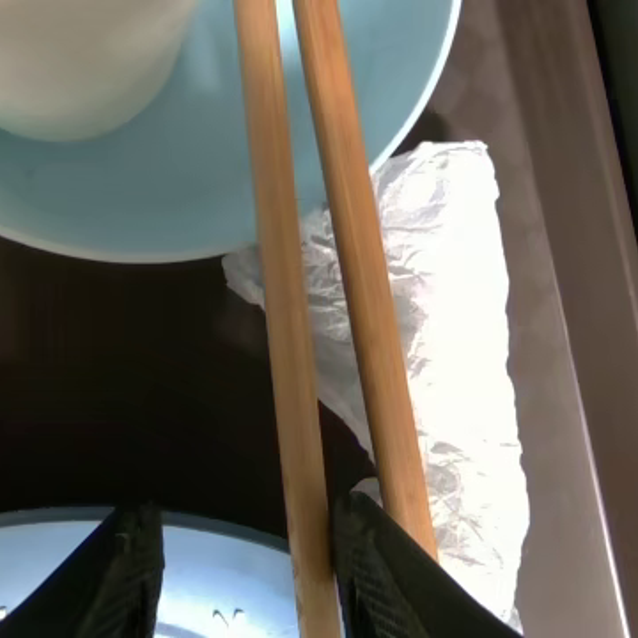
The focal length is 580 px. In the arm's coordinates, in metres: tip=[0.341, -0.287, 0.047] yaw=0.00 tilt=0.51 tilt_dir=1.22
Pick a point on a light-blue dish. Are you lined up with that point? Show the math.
Light-blue dish: at (114, 178)
Going straight down, the gripper lands at: (200, 459)
Gap right in the image ≈ -0.022 m
Gap up in the image ≈ 0.067 m
Image right, in the arm's axes = (cos(yaw), sin(yaw)) = (cos(0.00), sin(0.00)) = (1.000, 0.000)
Image up, in the arm's axes = (-sin(yaw), cos(yaw)) = (0.000, 1.000)
Move = gap right × image right + gap up × image up = -0.022 × (1.000, 0.000) + 0.067 × (0.000, 1.000) = (-0.022, 0.067) m
Target = tip + move = (0.341, -0.287) + (-0.022, 0.067) = (0.319, -0.220) m
Distance to move = √((-0.022)² + 0.067²) = 0.071 m
Lined up (within 0.02 m)? 0.071 ≥ 0.02, so no
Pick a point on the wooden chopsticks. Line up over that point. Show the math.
Wooden chopsticks: at (280, 355)
Going straight down, the gripper lands at: (200, 459)
Gap right in the image ≈ 0.006 m
Gap up in the image ≈ 0.028 m
Image right, in the arm's axes = (cos(yaw), sin(yaw)) = (cos(0.00), sin(0.00)) = (1.000, 0.000)
Image up, in the arm's axes = (-sin(yaw), cos(yaw)) = (0.000, 1.000)
Move = gap right × image right + gap up × image up = 0.006 × (1.000, 0.000) + 0.028 × (0.000, 1.000) = (0.006, 0.028) m
Target = tip + move = (0.341, -0.287) + (0.006, 0.028) = (0.347, -0.259) m
Distance to move = √(0.006² + 0.028²) = 0.029 m
Lined up already (within 0.02 m)? 0.029 ≥ 0.02, so no
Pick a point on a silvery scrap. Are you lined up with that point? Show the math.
Silvery scrap: at (449, 319)
Going straight down, the gripper lands at: (200, 459)
Gap right in the image ≈ 0.046 m
Gap up in the image ≈ 0.035 m
Image right, in the arm's axes = (cos(yaw), sin(yaw)) = (cos(0.00), sin(0.00)) = (1.000, 0.000)
Image up, in the arm's axes = (-sin(yaw), cos(yaw)) = (0.000, 1.000)
Move = gap right × image right + gap up × image up = 0.046 × (1.000, 0.000) + 0.035 × (0.000, 1.000) = (0.046, 0.035) m
Target = tip + move = (0.341, -0.287) + (0.046, 0.035) = (0.387, -0.252) m
Distance to move = √(0.046² + 0.035²) = 0.058 m
Lined up (within 0.02 m)? 0.058 ≥ 0.02, so no
